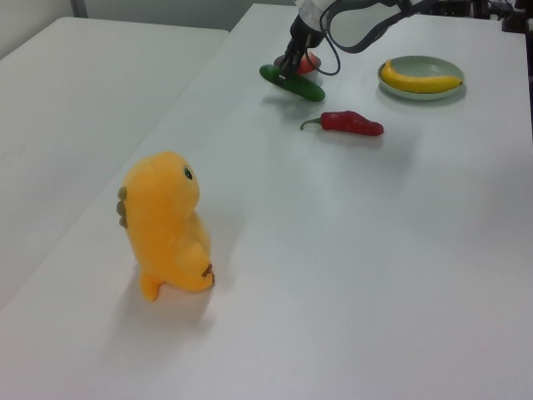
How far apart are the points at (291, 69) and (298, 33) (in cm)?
8.0
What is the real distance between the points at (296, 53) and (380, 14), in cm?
27.2
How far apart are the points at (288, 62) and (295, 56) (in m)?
0.022
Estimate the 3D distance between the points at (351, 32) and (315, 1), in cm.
15.1
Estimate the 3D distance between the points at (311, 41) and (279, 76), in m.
0.125
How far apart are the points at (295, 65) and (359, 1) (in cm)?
24.2
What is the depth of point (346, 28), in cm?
108.0
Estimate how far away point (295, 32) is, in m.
1.267
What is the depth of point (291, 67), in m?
1.299
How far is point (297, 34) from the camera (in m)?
1.265
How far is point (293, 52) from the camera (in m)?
1.290
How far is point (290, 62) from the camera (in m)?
1.279
